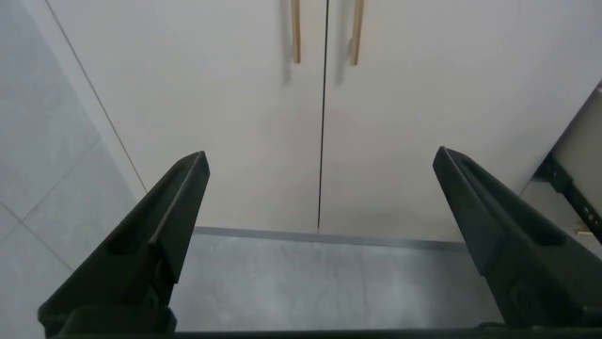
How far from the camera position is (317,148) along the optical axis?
1.740ft

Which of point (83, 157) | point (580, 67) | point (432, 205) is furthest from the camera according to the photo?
point (432, 205)

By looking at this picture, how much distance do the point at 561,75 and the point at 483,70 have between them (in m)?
0.104

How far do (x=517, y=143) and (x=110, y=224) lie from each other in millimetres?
741

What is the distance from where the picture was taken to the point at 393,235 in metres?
0.686

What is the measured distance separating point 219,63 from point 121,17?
0.138 metres

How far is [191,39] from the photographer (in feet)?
1.363

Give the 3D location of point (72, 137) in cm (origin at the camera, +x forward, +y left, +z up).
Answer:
(49.4, 37.3, 5.9)

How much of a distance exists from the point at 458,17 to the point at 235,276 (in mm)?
675

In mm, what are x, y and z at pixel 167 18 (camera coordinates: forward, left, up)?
(398, 175, 205)

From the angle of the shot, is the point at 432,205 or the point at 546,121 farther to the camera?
the point at 432,205

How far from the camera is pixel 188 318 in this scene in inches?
26.87

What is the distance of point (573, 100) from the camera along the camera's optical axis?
0.427 m

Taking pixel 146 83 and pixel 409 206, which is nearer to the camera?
pixel 146 83

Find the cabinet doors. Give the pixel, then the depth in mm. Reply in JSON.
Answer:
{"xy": [404, 141], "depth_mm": 505}

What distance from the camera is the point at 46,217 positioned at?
0.462 meters

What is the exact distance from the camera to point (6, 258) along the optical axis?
0.412m

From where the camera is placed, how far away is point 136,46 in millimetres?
429
